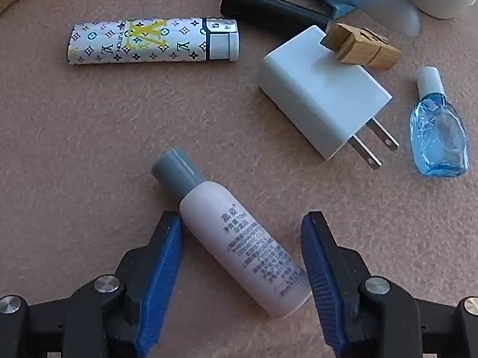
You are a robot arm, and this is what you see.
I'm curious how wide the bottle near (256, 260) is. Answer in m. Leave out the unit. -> 0.019
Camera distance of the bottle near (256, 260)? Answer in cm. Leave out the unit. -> 10.5
